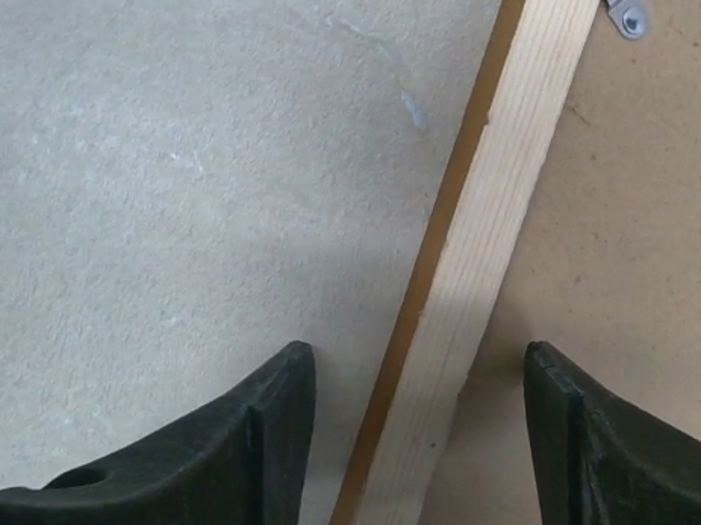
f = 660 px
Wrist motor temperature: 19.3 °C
[request] How far is point column 206, row 164 from me, looking through this camera?
[reply] 14.7 cm
[request] What's the distance from my viewpoint to the small metal clip located at column 627, row 3?
[reply] 14.7 cm
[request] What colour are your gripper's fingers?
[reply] My gripper's fingers are black.
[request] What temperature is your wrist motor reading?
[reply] 19.3 °C
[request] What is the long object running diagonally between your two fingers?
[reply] A strip of wood
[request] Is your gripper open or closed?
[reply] It is open
